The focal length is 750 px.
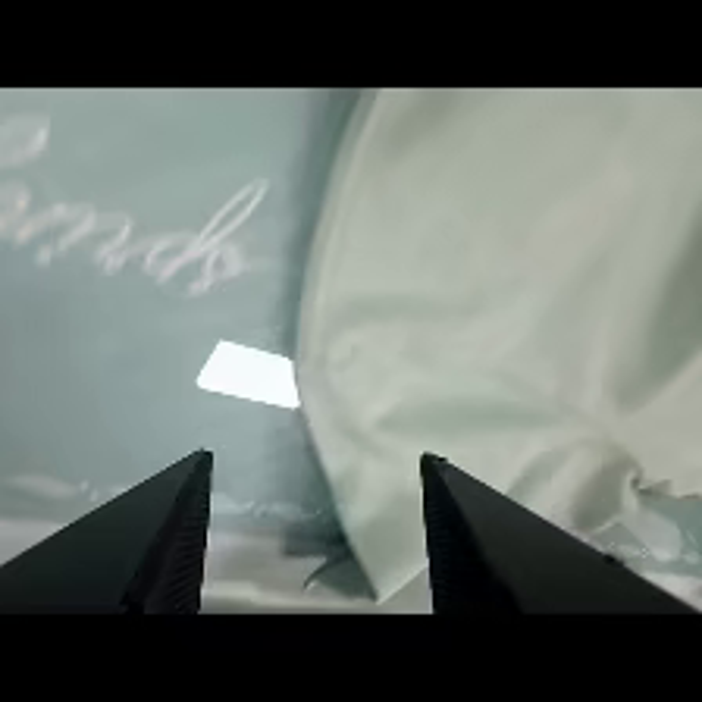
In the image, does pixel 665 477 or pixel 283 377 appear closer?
pixel 283 377

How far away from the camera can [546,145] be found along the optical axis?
10.86 inches

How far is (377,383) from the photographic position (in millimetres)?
313

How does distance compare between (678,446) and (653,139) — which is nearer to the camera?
(653,139)

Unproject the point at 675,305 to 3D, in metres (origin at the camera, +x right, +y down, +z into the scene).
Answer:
(0.163, -0.027, 0.353)

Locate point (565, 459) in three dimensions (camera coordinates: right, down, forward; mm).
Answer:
(125, 50, 395)

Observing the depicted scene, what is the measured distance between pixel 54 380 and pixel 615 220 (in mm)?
227

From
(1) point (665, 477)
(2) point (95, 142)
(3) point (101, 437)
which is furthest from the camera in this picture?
(1) point (665, 477)

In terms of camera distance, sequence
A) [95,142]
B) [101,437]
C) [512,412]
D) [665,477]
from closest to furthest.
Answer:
1. [95,142]
2. [101,437]
3. [512,412]
4. [665,477]

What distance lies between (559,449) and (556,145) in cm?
17.1

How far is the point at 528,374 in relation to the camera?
344mm

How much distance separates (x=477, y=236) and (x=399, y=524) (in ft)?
0.48

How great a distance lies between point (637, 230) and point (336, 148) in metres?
0.15

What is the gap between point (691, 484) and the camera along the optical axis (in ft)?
1.50

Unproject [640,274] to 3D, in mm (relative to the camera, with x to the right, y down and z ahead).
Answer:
(139, -39, 332)

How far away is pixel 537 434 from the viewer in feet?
1.23

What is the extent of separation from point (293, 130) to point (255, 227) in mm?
34

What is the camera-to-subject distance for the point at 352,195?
10.22 inches

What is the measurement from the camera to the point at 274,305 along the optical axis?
0.897ft

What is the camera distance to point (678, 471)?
442 millimetres

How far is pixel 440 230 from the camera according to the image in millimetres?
280

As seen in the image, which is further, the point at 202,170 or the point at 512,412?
the point at 512,412

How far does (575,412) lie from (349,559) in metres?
0.13
